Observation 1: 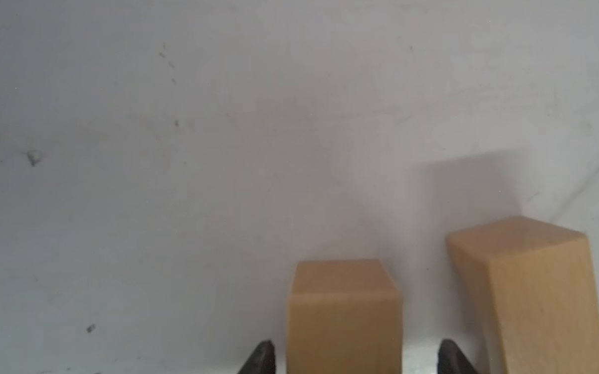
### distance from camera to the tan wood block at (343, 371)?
Around 84mm.

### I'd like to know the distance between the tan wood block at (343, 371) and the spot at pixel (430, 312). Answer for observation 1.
Close to 45mm.

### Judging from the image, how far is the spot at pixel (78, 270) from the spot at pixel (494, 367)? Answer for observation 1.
It comes to 129mm.

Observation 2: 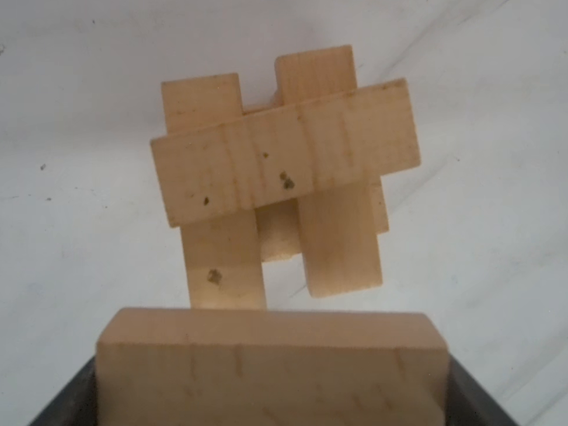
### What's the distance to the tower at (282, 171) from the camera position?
I'd estimate 110mm.

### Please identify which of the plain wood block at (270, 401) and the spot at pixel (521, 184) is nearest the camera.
Closer: the plain wood block at (270, 401)

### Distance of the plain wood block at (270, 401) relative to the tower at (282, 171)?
~52mm

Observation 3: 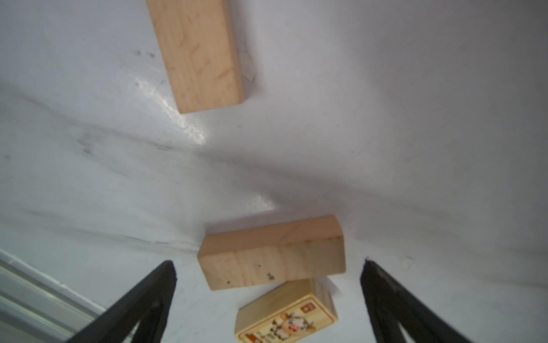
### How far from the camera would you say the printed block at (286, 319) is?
The camera is 114mm from the printed block at (286, 319).

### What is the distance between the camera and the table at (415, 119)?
87mm or so.

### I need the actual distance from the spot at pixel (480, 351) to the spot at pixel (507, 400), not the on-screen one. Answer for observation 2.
Looks like 29mm.

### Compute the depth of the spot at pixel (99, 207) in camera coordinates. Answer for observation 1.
I'd estimate 119mm.

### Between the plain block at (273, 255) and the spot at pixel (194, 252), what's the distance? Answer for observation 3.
51mm or so.

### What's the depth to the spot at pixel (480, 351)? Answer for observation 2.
It's about 211mm away.

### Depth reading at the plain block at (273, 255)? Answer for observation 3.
It's roughly 98mm from the lens.

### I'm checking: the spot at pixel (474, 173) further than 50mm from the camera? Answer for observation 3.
yep

